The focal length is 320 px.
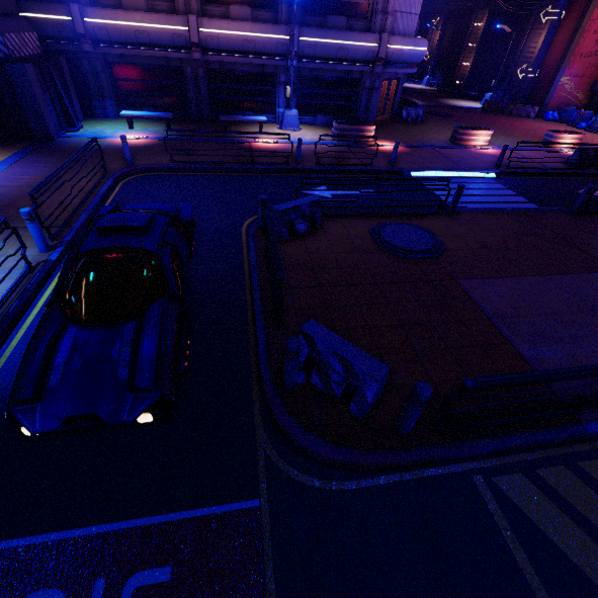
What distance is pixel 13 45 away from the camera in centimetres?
1274

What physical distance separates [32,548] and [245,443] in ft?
8.43

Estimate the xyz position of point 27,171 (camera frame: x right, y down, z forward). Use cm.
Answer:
(-960, -453, 1141)

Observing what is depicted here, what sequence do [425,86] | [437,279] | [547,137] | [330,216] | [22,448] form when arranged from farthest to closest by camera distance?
[425,86] → [547,137] → [330,216] → [437,279] → [22,448]

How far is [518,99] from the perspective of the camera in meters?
28.8

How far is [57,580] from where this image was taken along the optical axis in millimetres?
3563

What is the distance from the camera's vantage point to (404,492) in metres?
4.46

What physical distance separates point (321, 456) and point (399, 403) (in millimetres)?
1570

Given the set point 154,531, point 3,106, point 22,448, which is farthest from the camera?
point 3,106

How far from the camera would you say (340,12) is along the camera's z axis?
16.9 metres

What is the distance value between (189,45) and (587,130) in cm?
2940

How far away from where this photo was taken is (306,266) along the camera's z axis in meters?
8.08

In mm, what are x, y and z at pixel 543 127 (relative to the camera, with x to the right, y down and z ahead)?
(18989, -13292, 24738)

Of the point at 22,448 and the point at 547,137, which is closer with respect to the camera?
the point at 22,448

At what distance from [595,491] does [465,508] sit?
79.1 inches

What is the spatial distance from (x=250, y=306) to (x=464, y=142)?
715 inches

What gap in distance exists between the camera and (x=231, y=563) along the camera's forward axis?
377cm

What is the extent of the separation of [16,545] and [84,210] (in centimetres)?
846

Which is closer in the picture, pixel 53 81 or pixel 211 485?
pixel 211 485

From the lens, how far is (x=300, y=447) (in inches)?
187

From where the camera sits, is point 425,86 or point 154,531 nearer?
point 154,531

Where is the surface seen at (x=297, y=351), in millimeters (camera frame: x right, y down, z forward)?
(-15, 760, 4736)

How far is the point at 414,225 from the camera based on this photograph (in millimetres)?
10068
